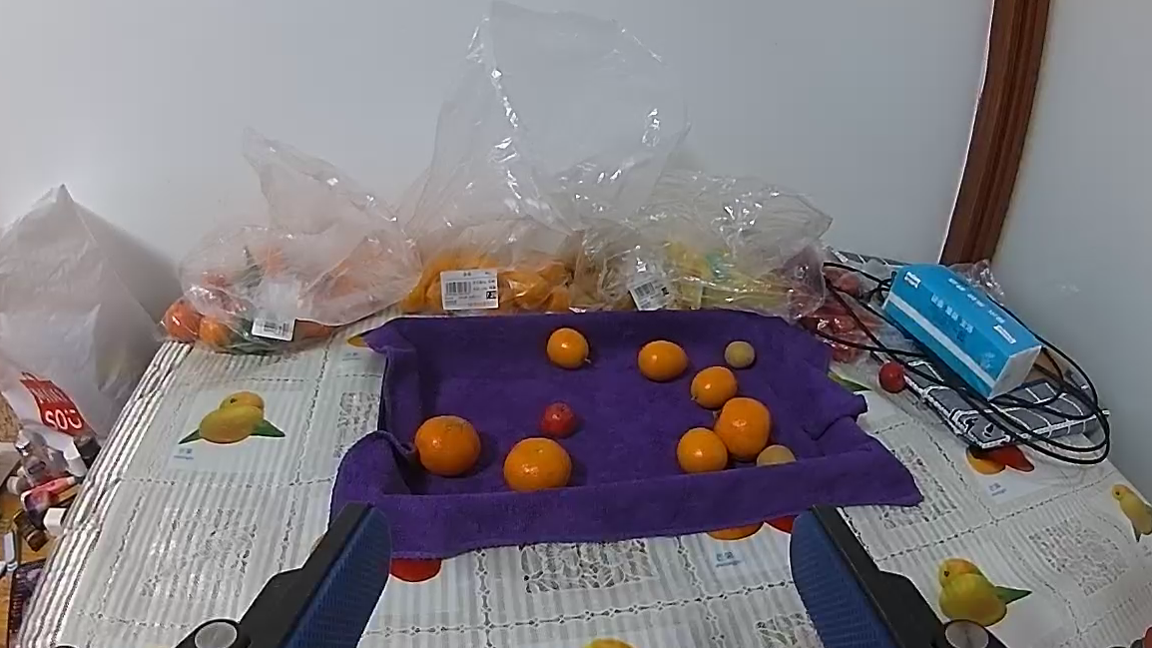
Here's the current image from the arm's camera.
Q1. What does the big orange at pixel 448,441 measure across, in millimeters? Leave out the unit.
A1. 42

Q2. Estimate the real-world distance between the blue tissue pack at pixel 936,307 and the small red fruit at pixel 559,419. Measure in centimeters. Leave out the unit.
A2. 38.2

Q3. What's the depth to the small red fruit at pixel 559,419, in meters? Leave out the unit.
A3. 0.426

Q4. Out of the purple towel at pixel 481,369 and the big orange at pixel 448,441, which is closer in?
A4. big orange

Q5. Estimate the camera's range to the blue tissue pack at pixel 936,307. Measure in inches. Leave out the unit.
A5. 20.8

